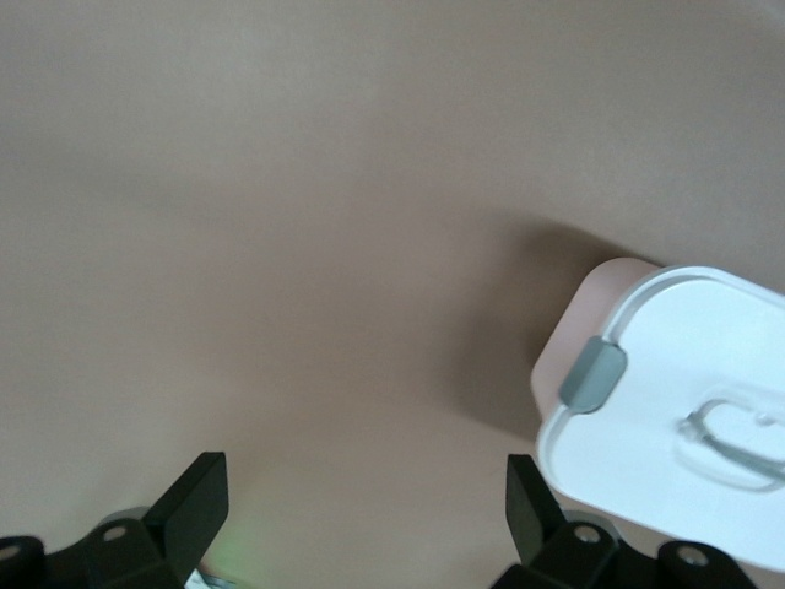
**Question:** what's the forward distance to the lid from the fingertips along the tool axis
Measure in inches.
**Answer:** About 9.7 in

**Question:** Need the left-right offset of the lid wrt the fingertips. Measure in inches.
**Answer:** 9.8 in right

